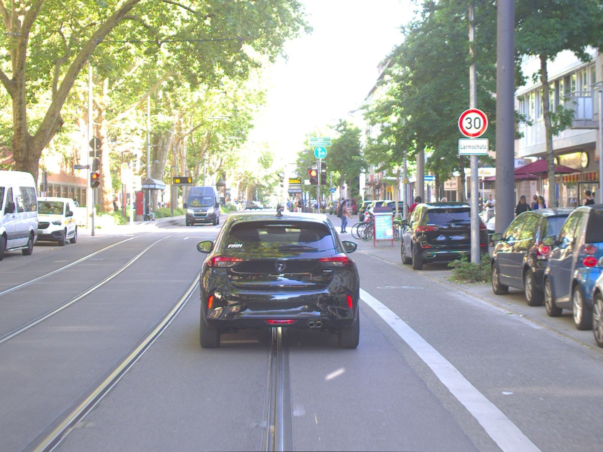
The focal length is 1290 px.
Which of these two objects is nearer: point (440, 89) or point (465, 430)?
point (465, 430)

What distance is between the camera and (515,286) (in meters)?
21.8

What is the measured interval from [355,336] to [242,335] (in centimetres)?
117

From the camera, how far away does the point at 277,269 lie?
12896 millimetres

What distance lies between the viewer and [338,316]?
12.9 m

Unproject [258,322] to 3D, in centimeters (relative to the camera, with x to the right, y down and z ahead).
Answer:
(-42, 95, 1287)

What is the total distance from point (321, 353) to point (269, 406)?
135 inches

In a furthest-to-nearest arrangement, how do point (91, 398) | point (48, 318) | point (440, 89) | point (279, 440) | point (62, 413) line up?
point (440, 89) > point (48, 318) > point (91, 398) > point (62, 413) > point (279, 440)

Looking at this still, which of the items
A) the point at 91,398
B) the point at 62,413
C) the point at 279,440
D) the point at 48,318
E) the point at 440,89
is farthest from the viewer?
the point at 440,89

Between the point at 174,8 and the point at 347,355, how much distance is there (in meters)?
48.0

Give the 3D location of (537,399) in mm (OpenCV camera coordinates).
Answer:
(1920, 1400, 10491)

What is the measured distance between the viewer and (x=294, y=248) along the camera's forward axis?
42.9 ft

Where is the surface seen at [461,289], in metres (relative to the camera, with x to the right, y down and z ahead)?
(2.95, 1.17, 23.87)

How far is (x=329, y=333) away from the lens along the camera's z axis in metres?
13.4

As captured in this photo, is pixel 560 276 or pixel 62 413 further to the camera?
pixel 560 276

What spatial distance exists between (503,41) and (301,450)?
19.3 m

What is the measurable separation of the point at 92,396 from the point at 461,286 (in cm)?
1515

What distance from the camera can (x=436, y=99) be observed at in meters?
45.2

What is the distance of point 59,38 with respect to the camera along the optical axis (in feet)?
201

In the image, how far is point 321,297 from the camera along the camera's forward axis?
12.8 meters

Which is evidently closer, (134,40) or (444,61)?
(444,61)

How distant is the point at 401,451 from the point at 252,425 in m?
1.32

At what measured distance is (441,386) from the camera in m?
11.1
